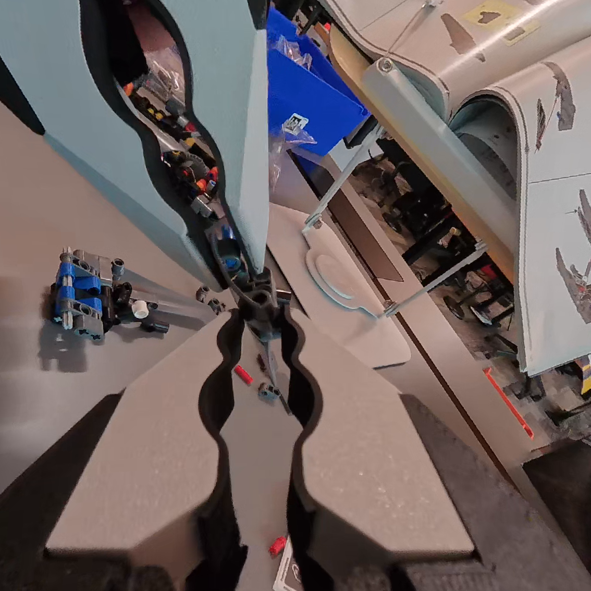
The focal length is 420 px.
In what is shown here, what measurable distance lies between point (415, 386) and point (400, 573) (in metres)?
0.429

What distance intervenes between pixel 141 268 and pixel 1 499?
0.805 ft

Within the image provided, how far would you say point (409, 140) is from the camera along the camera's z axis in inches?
15.00

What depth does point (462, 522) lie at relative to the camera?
0.214 ft

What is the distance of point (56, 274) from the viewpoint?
9.50 inches

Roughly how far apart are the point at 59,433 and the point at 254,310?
0.409 feet

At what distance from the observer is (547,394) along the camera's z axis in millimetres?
3942

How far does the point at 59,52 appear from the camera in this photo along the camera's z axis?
4.26 inches

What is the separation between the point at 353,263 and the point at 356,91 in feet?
0.707

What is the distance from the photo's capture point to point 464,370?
0.606 meters

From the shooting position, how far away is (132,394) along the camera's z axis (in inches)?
3.46

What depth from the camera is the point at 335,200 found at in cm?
70.5

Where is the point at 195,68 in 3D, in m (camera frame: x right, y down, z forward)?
(-0.026, -0.057, 0.115)

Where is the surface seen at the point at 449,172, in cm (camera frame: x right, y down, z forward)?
(12.3, -9.5, 37.1)

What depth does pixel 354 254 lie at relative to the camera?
601 millimetres

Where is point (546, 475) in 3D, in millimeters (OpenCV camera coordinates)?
(300, 220, 502)
